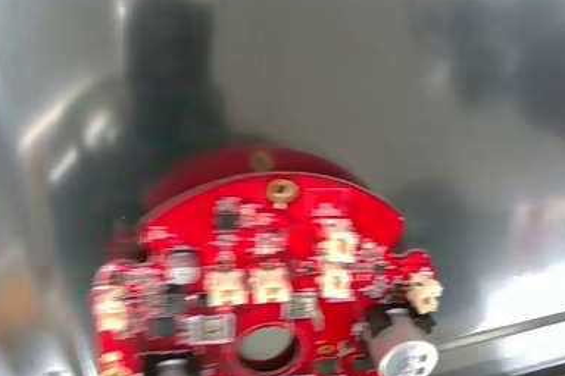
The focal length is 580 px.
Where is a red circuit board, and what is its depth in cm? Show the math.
Location: (312, 263)
Opposite edges: (98, 326), (405, 289)
Span in the image = sqrt((405 - 98)^2 + (326 - 289)^2) = 309 px
Actual span: about 8.0 cm
Depth = focal length * actual span / span in the image = 580 * 8.0 / 309 = 15.0 cm
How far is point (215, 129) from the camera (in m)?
0.146
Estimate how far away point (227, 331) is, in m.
0.153
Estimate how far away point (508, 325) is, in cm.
18.5
